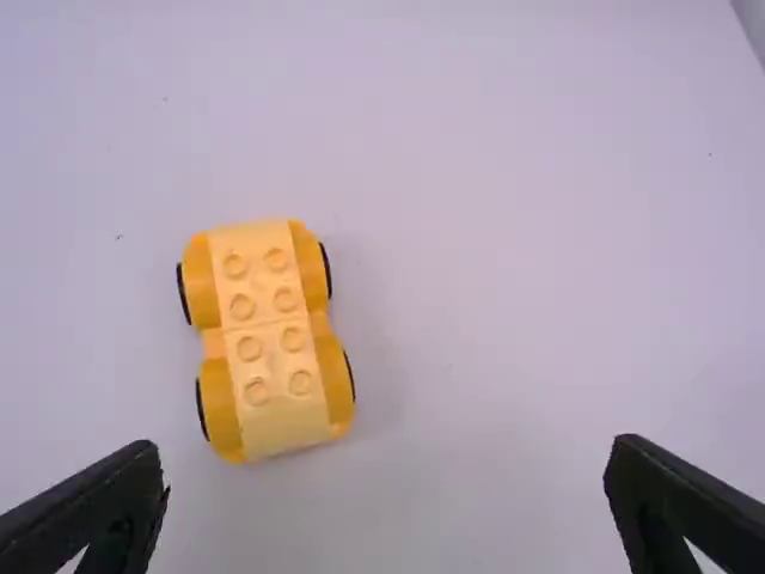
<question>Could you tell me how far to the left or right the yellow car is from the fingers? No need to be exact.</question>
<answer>4 cm to the left.</answer>
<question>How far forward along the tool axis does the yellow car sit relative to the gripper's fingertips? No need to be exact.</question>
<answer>Approximately 7 cm.</answer>
